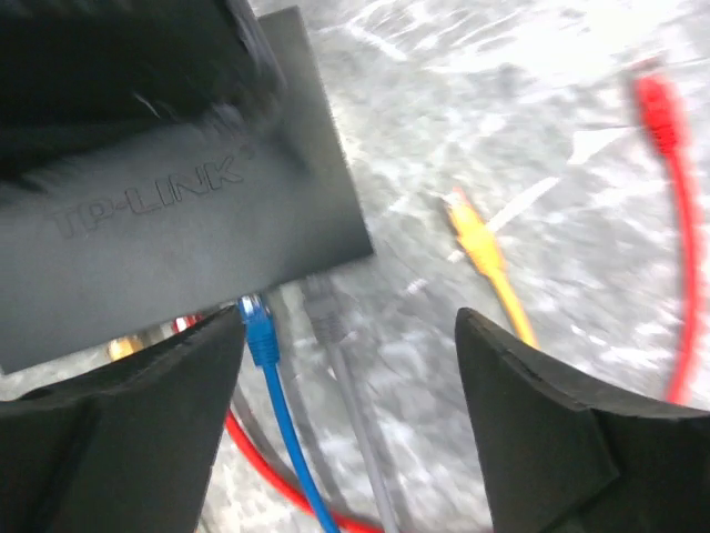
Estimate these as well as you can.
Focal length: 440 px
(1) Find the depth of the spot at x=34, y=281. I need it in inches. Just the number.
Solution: 6.7
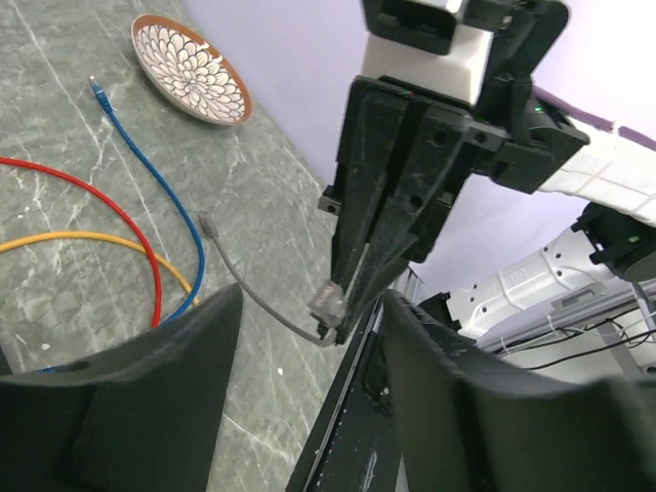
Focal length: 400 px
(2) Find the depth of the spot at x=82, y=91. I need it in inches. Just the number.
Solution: 18.6
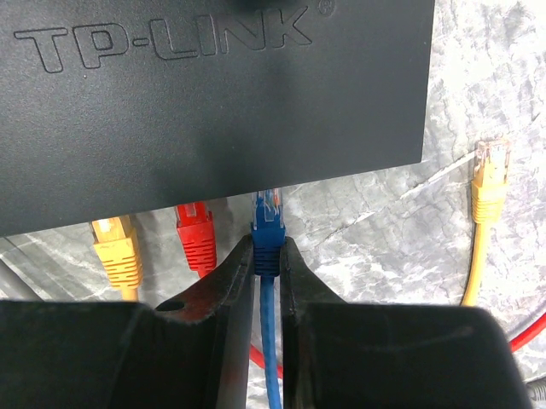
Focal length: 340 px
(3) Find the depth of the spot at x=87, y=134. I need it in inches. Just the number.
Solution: 3.8
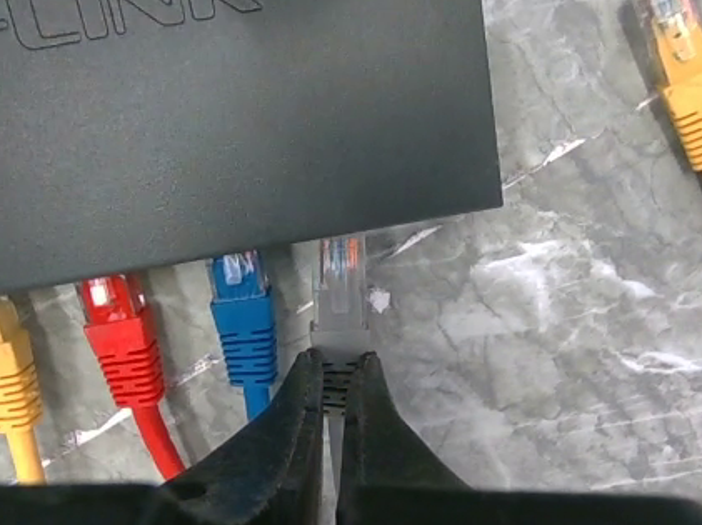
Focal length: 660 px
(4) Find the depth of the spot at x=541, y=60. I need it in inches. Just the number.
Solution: 5.9
